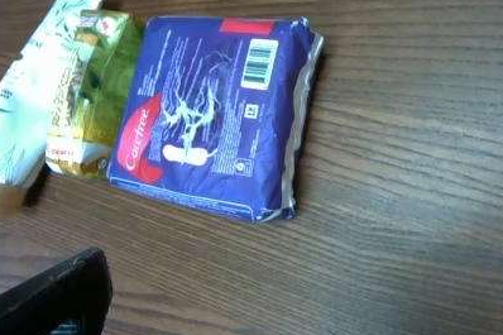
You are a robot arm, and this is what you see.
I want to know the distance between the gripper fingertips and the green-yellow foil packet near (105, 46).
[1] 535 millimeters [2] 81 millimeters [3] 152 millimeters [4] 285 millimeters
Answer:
[4] 285 millimeters
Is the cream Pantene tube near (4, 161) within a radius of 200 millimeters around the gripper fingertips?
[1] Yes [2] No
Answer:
[2] No
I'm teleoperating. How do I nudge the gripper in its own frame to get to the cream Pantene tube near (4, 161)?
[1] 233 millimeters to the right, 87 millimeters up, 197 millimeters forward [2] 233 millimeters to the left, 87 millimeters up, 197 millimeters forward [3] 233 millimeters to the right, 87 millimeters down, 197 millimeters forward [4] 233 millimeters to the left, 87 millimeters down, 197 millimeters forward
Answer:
[4] 233 millimeters to the left, 87 millimeters down, 197 millimeters forward
